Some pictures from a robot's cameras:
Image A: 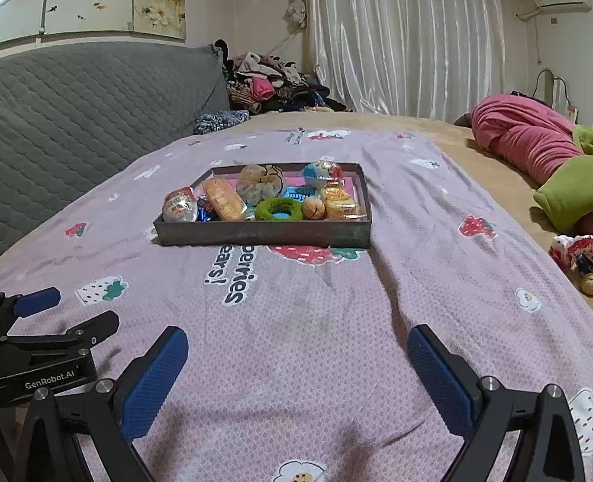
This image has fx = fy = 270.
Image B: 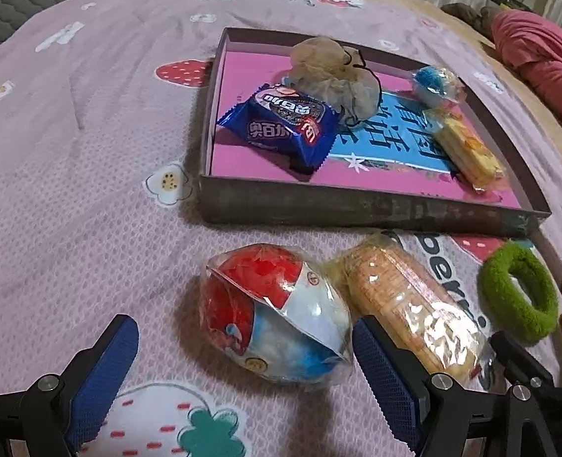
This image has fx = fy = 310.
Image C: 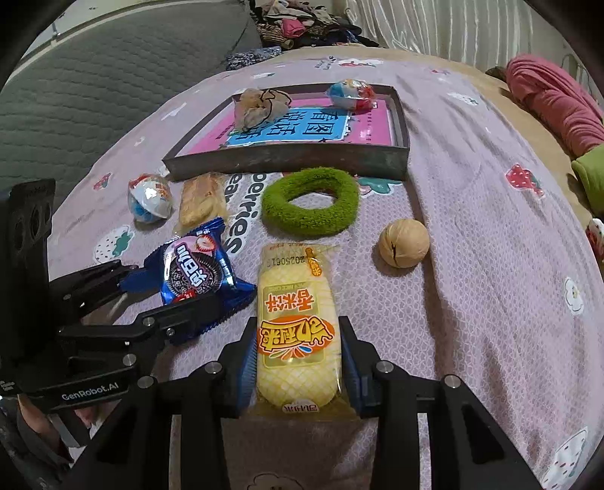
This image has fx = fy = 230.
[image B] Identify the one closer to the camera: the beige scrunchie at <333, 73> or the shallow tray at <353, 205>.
the shallow tray
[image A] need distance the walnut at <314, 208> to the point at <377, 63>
2.503m
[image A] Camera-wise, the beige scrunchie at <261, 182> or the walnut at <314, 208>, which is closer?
the walnut
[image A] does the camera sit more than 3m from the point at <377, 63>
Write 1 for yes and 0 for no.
0
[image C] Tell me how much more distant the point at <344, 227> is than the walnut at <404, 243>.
0.034m
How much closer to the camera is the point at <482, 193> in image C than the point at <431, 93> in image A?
2.011m
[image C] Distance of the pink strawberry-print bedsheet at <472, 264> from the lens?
0.126m
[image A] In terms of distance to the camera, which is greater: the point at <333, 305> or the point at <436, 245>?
the point at <436, 245>
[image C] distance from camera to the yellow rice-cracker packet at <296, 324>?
0.101m
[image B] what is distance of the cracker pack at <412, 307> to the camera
0.134m
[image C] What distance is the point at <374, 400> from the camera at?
0.065m
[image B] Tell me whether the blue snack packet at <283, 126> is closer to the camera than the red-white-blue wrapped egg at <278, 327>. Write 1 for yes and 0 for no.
0
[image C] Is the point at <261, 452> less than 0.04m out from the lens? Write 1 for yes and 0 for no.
0
